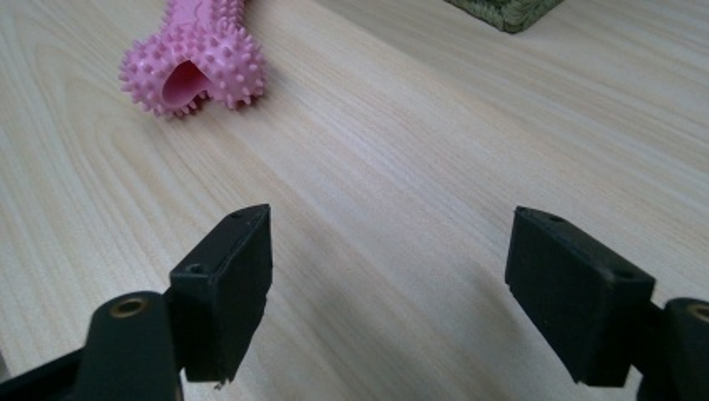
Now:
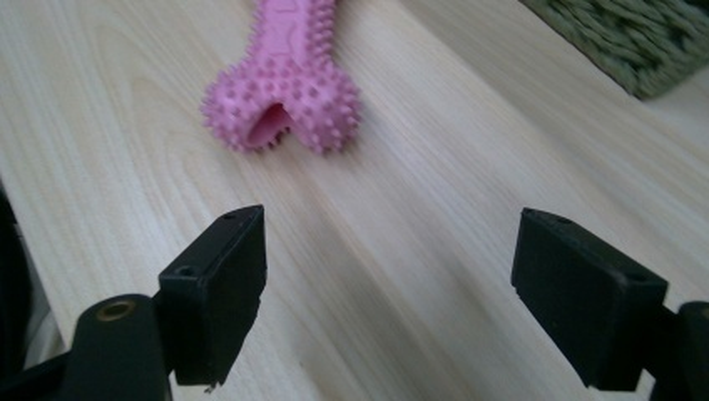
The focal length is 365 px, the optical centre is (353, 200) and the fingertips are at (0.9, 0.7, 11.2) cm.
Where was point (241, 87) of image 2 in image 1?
[152, 49]
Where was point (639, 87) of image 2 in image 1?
[504, 21]
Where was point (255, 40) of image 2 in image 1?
[166, 19]
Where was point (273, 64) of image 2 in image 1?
[181, 31]
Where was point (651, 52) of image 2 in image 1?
out of view
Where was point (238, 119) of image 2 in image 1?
[151, 76]
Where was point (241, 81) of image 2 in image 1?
[152, 44]
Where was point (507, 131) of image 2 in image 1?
[402, 72]
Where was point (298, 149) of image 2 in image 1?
[217, 111]
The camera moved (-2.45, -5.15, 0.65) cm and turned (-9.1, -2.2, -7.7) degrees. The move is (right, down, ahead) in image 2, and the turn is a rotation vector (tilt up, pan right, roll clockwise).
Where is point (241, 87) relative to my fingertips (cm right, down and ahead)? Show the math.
Match in image 1: (152, 49)
Lens distortion: small
Without the rotation = (152, 49) rotated by (9.1, 2.2, 7.7) degrees = (180, -48)
Disparity in y = -48 - 87 = -135 px
Pixels from centre = -48 - 200 = -248 px
Depth = (focal length · move down - pixels from centre · move ahead) / disparity = (365 · (-5.15) - (-248) · 0.65) / (-135) = (-1879.75 - (-161.2)) / (-135) = -1718.55 / (-135) = 12.7 cm
Right of the camera = (x - centre x) · depth / focal length = (241 - 353) · 12.7 / 365 = -3.9 cm
Down from the camera = (y - centre y) · depth / focal length = (87 - 200) · 12.7 / 365 = -3.9 cm
From the fingertips = (right, down, depth) - fingertips = (-3.9, -3.9, 12.7) - (0.9, 0.7, 11.2) = (-4.8, -4.6, 1.5) cm
Between the fingers? no
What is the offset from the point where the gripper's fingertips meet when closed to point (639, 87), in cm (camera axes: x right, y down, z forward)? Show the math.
Match in image 1: (504, 21)
Lens distortion: small
Without the rotation = (504, 21) rotated by (9.1, 2.2, 7.7) degrees = (566, -35)
Disparity in y = -35 - 87 = -122 px
Pixels from centre = -35 - 200 = -235 px
Depth = (focal length · move down - pixels from centre · move ahead) / disparity = (365 · (-5.15) - (-235) · 0.65) / (-122) = (-1879.75 - (-152.75)) / (-122) = -1727 / (-122) = 14.2 cm
Right of the camera ≈ 11.3 cm
Down from the camera ≈ -4.4 cm
From the fingertips = (right, down, depth) - fingertips = (11.3, -4.4, 14.2) - (0.9, 0.7, 11.2) = (10.4, -5.1, 3.0) cm
Between the fingers? no
